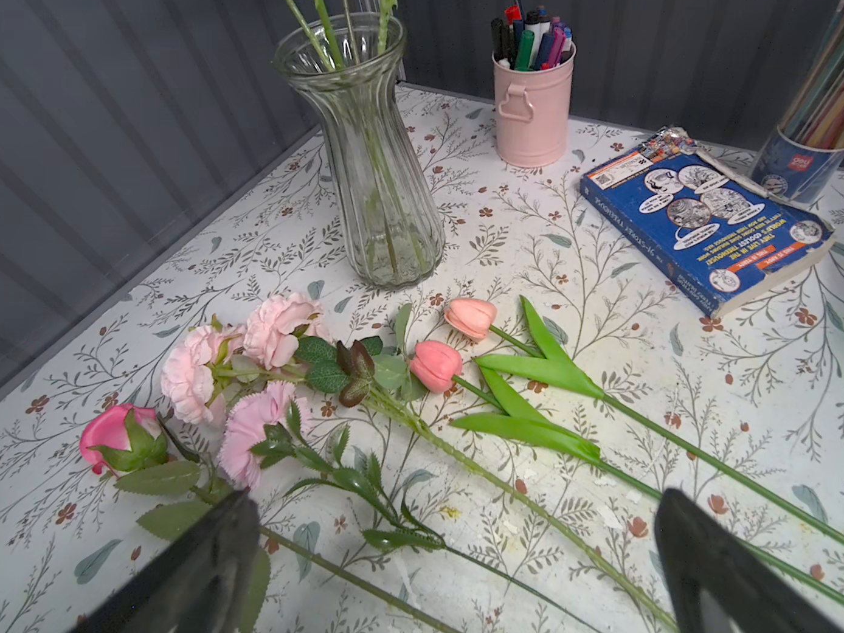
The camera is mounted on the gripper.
Need the left-right offset of the blue book wrt the fingertips. Use centimetres. A rough figure will do. -> 26 to the right
How far sideways must you move the gripper to be aligned with the pink pen cup in centimetres? A rough figure will do. -> 9 to the right
How far does the hand need to go straight ahead to be even with the pink pen cup in centimetres? A rough figure will do. Just the number. -> 42
